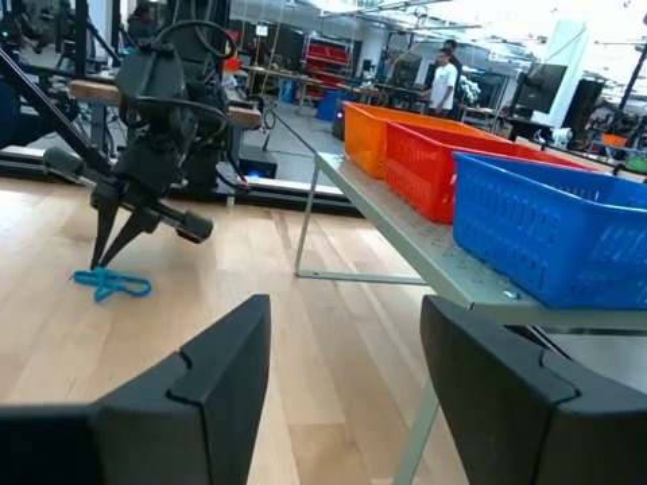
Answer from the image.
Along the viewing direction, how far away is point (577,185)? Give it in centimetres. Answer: ~31.9 centimeters
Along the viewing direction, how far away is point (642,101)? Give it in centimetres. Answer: ~354.2 centimeters
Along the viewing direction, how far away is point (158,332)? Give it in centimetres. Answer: ~39.1 centimeters
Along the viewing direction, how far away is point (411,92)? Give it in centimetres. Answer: ~398.2 centimeters
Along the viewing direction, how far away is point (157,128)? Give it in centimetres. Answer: ~44.7 centimeters
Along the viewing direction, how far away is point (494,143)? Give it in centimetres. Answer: ~41.5 centimeters
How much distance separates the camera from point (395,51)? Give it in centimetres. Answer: ~392.7 centimeters
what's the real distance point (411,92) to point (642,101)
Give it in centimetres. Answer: ~182.0 centimeters
